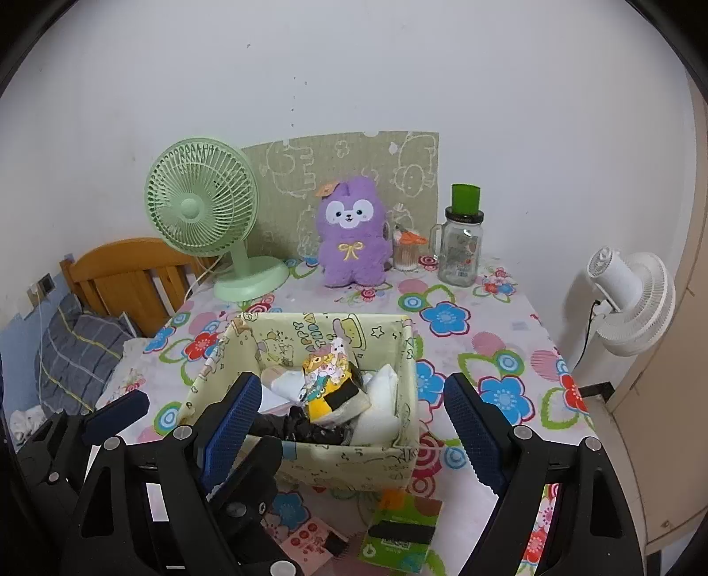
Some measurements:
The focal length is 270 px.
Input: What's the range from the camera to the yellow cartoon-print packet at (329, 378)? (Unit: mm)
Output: 233 mm.
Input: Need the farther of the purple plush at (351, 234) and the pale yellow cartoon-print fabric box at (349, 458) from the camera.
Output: The purple plush.
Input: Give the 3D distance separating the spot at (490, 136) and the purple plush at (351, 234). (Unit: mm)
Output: 376 mm.
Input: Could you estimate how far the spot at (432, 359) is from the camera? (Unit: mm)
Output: 352 mm.
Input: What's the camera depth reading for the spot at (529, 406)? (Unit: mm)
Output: 263 mm.
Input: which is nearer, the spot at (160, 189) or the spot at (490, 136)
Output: The spot at (160, 189).
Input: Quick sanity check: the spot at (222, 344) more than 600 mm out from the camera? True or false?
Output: False.
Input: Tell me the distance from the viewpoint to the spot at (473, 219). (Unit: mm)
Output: 416 mm.
